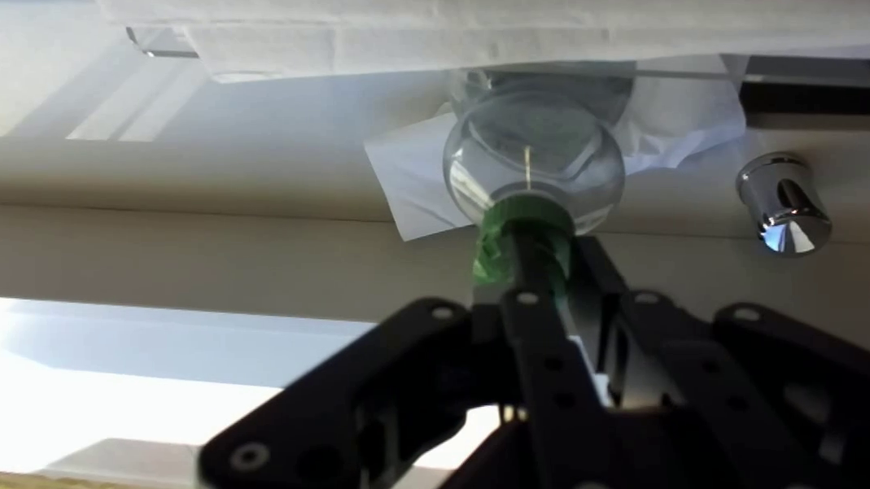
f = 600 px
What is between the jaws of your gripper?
The green top of a clear container
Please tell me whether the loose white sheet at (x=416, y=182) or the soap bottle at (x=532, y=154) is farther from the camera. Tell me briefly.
I'd go with the loose white sheet.
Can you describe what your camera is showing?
My black gripper is at the green top of a clear, rounded container, with white paper-like material around it and a shiny metal fitting off to the right.
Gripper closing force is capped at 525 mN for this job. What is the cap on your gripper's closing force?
The closing force is capped at 525 mN.
